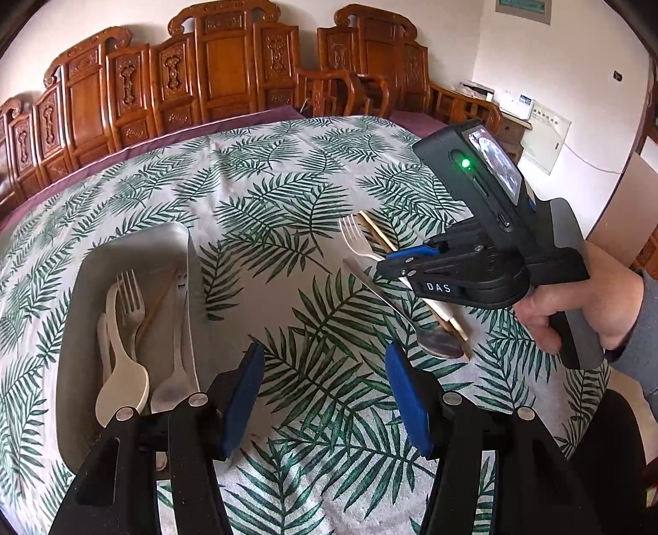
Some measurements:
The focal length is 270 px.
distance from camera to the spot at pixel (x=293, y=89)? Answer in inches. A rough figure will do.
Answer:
41 in
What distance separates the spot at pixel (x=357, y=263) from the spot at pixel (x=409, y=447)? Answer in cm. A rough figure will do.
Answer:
18 cm
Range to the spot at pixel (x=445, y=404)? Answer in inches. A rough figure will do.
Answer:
3 in
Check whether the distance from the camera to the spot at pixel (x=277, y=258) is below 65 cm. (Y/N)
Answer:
Y
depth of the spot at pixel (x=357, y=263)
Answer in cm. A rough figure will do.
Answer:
26 cm
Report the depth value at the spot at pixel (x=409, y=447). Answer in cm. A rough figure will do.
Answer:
15 cm
